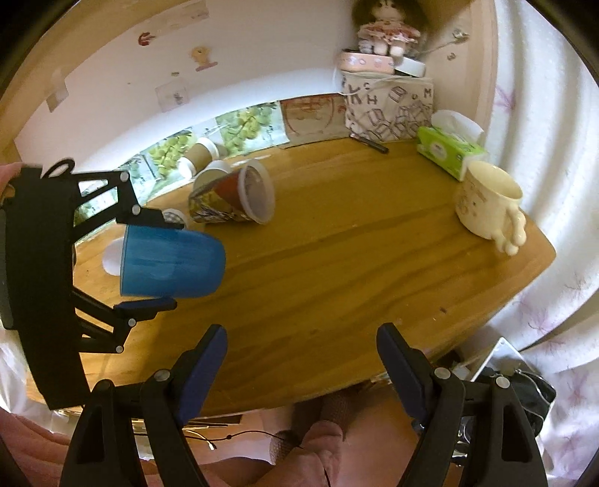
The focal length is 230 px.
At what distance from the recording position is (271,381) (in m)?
0.185

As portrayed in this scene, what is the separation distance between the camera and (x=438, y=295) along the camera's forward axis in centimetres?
21.3

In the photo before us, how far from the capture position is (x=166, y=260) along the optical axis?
0.163 m

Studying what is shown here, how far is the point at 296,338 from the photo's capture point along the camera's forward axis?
20.9cm

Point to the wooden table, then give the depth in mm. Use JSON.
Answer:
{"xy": [337, 262], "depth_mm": 259}

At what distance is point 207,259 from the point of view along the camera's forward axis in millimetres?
192

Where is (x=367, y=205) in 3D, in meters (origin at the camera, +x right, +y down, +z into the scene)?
(0.090, -0.081, 0.314)

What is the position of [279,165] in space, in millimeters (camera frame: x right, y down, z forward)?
(-49, -189, 421)

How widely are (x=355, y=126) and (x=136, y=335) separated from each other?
577mm

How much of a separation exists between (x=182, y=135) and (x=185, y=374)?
55.6 centimetres

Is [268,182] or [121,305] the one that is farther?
[268,182]

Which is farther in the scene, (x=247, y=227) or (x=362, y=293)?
(x=247, y=227)

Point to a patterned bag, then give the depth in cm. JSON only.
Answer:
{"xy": [389, 106], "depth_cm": 37.8}

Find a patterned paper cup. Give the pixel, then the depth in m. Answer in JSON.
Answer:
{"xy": [232, 198], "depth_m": 0.266}

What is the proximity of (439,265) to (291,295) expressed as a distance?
172 millimetres

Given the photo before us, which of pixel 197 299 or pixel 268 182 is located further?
pixel 268 182

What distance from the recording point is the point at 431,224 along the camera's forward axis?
277mm

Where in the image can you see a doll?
[385,29]

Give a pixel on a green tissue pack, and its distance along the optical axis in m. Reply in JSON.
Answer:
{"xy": [449, 151], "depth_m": 0.317}

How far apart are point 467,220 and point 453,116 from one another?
0.223m

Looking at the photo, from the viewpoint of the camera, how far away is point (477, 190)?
21.3 cm

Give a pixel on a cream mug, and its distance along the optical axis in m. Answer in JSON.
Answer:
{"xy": [490, 204], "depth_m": 0.204}

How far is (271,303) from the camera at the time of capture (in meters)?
0.236
